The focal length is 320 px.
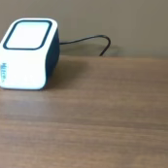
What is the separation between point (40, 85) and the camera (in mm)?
533

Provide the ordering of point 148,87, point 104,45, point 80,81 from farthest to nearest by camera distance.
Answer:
point 104,45
point 80,81
point 148,87

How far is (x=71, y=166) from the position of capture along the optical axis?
37.5 centimetres

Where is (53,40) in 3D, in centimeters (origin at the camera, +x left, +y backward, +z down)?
(5.0, -55.2, -7.6)

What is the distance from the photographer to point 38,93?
52.9 cm

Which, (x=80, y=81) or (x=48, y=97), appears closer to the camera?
(x=48, y=97)

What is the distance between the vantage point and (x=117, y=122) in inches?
17.29

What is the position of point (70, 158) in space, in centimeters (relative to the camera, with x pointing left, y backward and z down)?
(1.4, -38.5, 8.8)

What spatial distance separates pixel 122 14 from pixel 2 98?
0.267 m

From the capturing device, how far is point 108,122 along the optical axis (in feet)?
1.447

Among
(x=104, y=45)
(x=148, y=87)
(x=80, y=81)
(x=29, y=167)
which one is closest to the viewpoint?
(x=29, y=167)

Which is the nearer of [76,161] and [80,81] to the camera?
[76,161]

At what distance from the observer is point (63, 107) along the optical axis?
19.12 inches

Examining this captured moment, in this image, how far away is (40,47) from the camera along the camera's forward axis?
0.533 metres

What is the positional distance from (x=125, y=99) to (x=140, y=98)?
2.3 cm

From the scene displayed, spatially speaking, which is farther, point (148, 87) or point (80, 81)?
point (80, 81)

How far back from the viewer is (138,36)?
61.5 centimetres

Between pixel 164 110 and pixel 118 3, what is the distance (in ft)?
0.809

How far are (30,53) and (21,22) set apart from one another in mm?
92

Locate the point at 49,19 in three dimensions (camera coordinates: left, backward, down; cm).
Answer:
(6.2, -58.4, -11.7)

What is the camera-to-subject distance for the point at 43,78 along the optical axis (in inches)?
20.73

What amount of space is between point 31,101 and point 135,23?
0.822 ft

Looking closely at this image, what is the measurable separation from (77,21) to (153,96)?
0.239 metres
